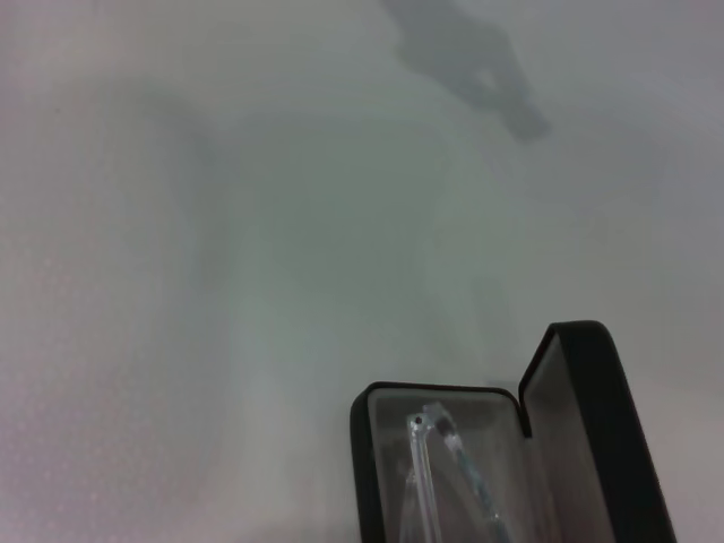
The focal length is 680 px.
**Question:** Tell me the distance from the camera to the spot at 677,324.
**Answer:** about 325 mm

**Question:** Tell me the distance from the camera to the spot at 191,485.
**Answer:** about 201 mm

**Question:** Tell me the distance from the camera to the spot at 70,241.
**Answer:** about 221 mm

**Question:** Tell me the distance from the camera to the spot at 386,489.
**Answer:** about 217 mm

**Question:** Tell me the distance from the camera to the spot at 153,31.
**Answer:** about 280 mm

**Question:** Tell me the distance from the camera to the spot at 37,341.
**Answer:** about 202 mm

